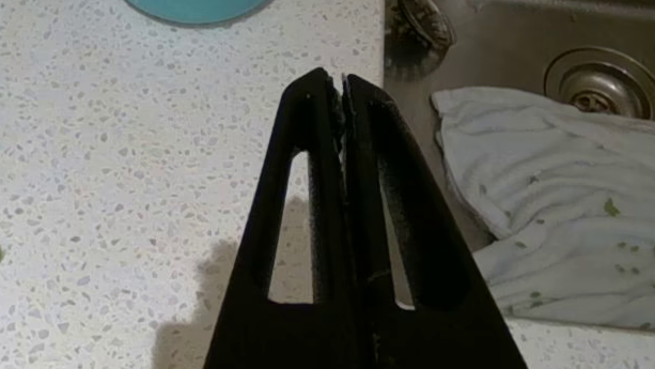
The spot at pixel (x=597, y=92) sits 24 inches from the camera.
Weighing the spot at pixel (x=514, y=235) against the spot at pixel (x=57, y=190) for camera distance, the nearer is the spot at pixel (x=57, y=190).
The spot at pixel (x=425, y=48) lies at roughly 24 inches from the camera.
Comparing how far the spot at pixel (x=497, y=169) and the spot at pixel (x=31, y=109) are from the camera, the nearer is the spot at pixel (x=31, y=109).
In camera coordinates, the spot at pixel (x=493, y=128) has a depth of 22 inches.
